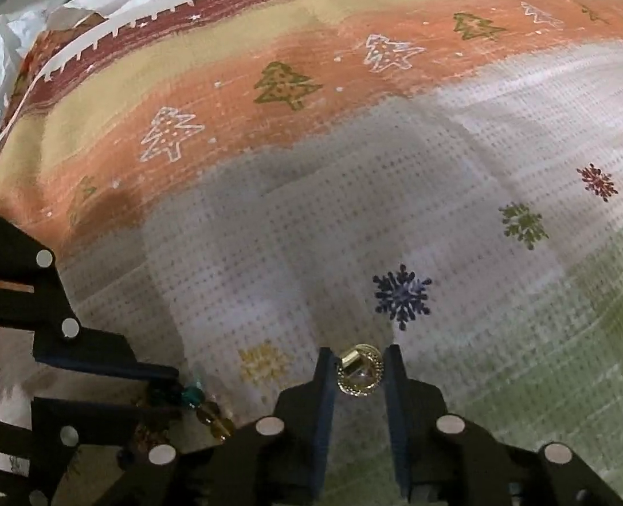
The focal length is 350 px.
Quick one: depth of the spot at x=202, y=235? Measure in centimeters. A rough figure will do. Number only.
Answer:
15
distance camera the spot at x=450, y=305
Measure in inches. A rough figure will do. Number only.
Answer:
5
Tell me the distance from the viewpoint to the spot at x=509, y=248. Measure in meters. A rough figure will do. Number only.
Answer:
0.12
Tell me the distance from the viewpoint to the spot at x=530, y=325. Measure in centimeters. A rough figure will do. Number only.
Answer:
11
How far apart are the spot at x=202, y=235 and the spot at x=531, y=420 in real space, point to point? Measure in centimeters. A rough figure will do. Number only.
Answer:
15
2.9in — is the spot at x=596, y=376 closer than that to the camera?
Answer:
Nope.
